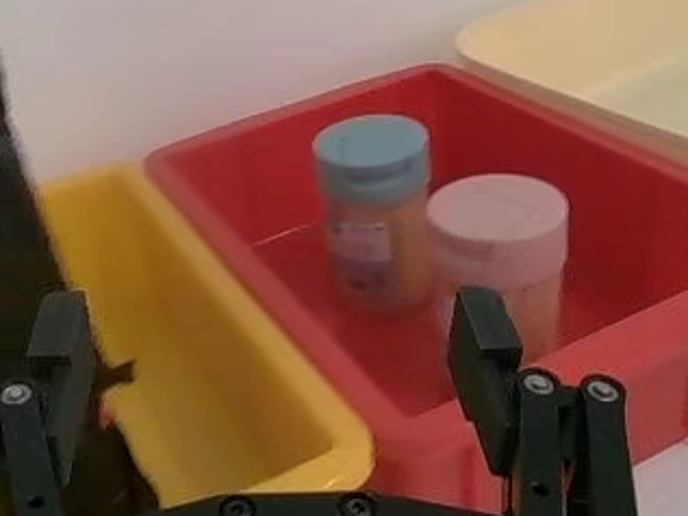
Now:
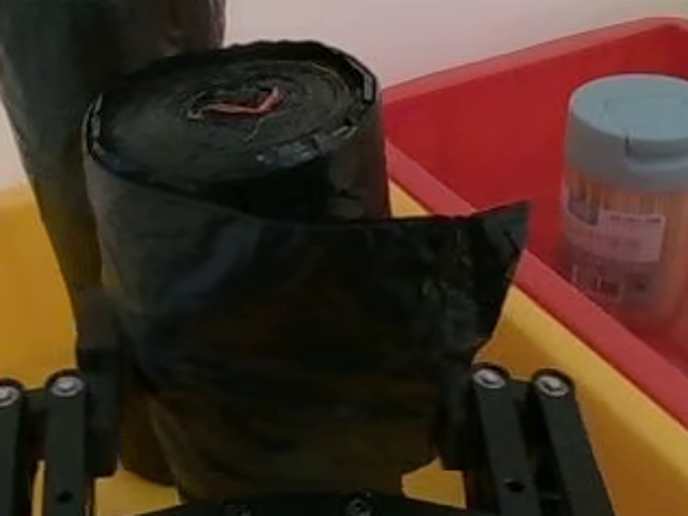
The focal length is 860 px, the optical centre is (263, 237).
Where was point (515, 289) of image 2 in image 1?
[236, 284]
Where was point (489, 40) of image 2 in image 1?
[307, 89]
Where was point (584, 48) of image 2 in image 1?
[363, 94]
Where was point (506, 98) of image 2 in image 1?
[299, 138]
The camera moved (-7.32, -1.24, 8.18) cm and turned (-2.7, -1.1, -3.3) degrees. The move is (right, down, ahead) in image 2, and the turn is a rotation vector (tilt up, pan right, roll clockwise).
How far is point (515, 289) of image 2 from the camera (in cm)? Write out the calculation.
Match in image 1: (236, 284)
Lens distortion: small
With the camera's turn undone = (236, 284) rotated by (2.7, 1.1, 3.3) degrees = (251, 242)
Parallax in x = 251 - 515 = -264 px
Pixels from centre = 251 - 263 = -12 px
Depth = (focal length * move right - pixels from centre * move ahead) / parallax = (860 * (-7.32) - (-12) * 8.18) / (-264) = (-6295.2 - (-98.16)) / (-264) = -6197.04 / (-264) = 23.5 cm
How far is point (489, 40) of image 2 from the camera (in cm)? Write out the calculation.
Match in image 1: (307, 89)
Lens distortion: small
With the camera's turn undone = (307, 89) rotated by (2.7, 1.1, 3.3) degrees = (334, 50)
Parallax in x = 334 - 489 = -155 px
Pixels from centre = 334 - 263 = 71 px
Depth = (focal length * move right - pixels from centre * move ahead) / parallax = (860 * (-7.32) - 71 * 8.18) / (-155) = (-6295.2 - 580.78) / (-155) = -6875.98 / (-155) = 44.4 cm
